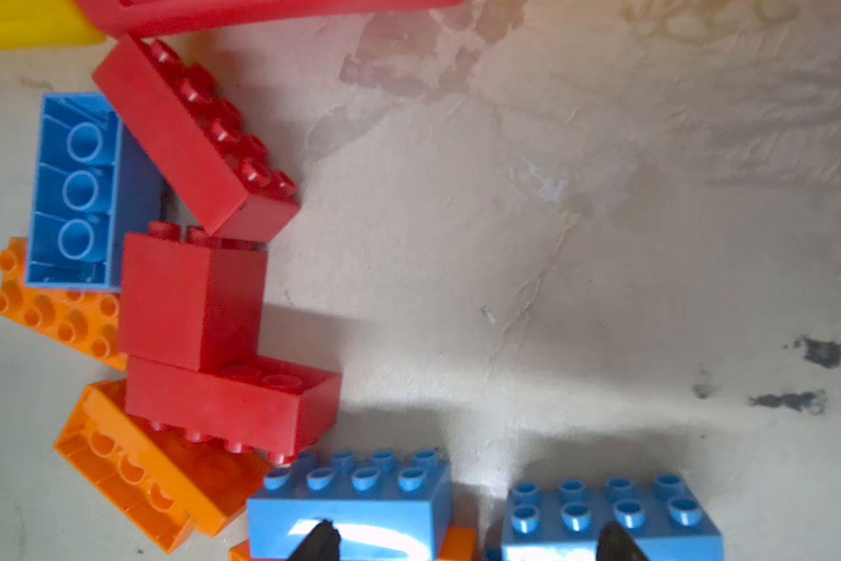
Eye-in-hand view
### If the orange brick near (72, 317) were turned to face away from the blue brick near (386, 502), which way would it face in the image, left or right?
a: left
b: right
a

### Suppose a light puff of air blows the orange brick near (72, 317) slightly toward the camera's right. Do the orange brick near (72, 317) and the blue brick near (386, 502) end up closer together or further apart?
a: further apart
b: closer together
b

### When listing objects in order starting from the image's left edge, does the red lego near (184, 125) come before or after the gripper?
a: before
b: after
a

